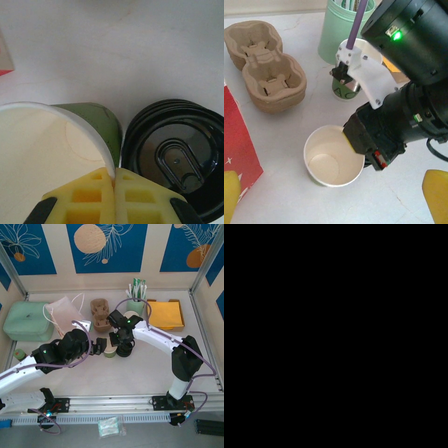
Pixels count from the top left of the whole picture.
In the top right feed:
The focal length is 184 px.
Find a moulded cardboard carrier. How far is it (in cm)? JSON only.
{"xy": [264, 68], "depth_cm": 35.8}
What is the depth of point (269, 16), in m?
0.547
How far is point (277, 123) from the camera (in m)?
0.387
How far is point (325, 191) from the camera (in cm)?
33.9
